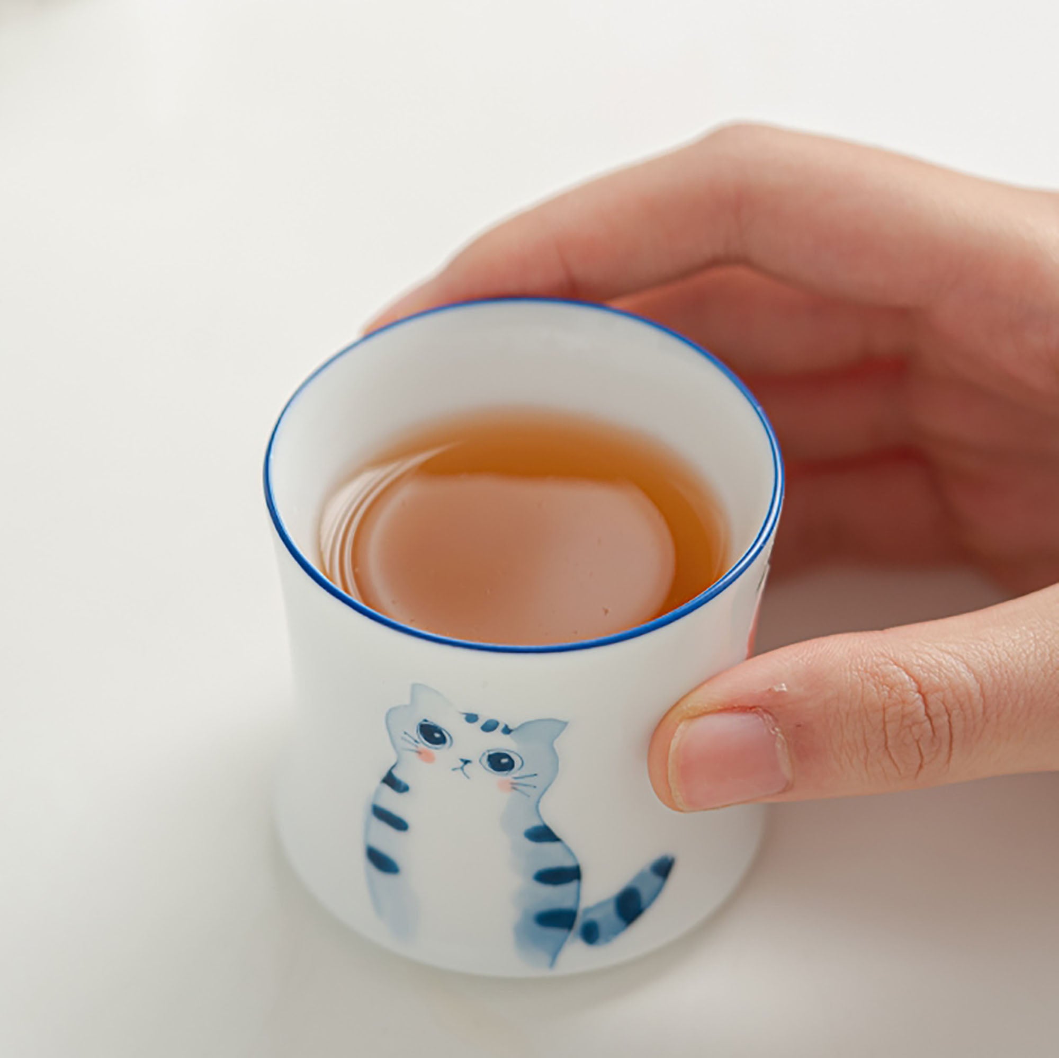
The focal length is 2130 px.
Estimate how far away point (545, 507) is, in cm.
30.6
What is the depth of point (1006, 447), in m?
0.348
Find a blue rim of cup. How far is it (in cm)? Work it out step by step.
Location: (577, 645)
Edges: (268, 505), (780, 496)
Span in pixels = √((780 - 268)² + (505 - 496)²) = 512 px
Actual span ≈ 6.2 cm
Distance = focal length · actual span / span in pixels = 2130 · 6.2 / 512 = 25.8 cm
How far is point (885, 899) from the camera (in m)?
0.304
